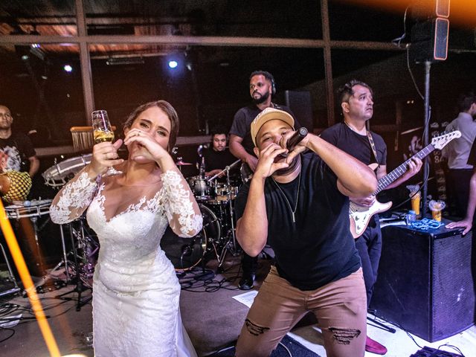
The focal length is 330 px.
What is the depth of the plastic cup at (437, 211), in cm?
345.9
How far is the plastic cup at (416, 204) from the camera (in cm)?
395.9
